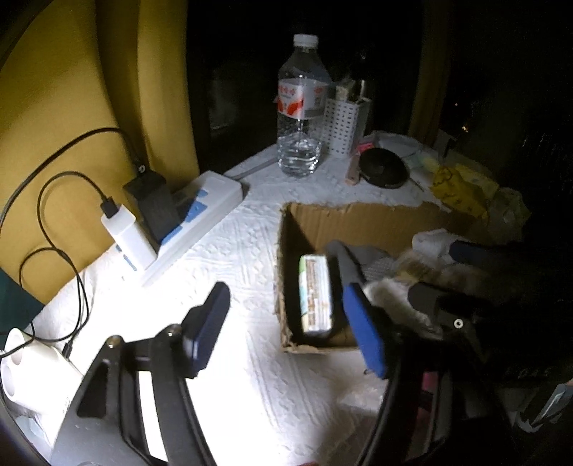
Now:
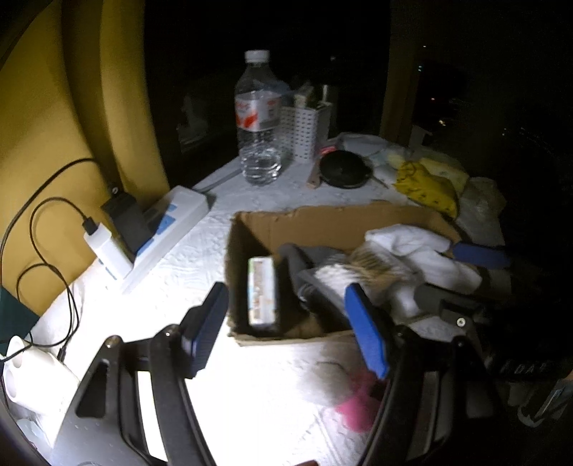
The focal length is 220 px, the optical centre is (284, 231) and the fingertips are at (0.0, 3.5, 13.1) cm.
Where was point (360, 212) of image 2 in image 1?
[410, 213]
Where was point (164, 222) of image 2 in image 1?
[194, 209]
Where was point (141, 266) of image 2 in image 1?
[165, 256]
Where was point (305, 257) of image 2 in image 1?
[353, 257]
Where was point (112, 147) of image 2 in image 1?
[141, 119]
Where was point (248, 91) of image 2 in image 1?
[295, 76]
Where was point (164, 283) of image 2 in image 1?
[191, 276]
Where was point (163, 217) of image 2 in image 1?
[193, 203]
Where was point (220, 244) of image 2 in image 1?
[257, 237]
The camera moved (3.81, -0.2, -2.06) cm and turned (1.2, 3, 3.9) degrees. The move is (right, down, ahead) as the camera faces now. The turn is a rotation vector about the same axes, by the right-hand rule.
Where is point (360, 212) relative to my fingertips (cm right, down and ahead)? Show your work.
Match in image 1: (410, 213)
Lens distortion: too large to triangulate
Depth by eye ≈ 23.7 cm
Right of the camera ≈ 8.6 cm
Down from the camera ≈ -2.1 cm
Offset = (right, down, depth) - fingertips = (8.6, -2.1, 23.7) - (0.0, 3.5, 13.1) = (8.6, -5.6, 10.6) cm
Between the fingers? no
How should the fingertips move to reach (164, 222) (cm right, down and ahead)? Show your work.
Match in image 1: (194, 209)
Lens distortion: too large to triangulate
Depth by eye ≈ 26.7 cm
Right of the camera ≈ -16.4 cm
Down from the camera ≈ -1.1 cm
Offset = (right, down, depth) - fingertips = (-16.4, -1.1, 26.7) - (0.0, 3.5, 13.1) = (-16.4, -4.6, 13.6) cm
Between the fingers? no
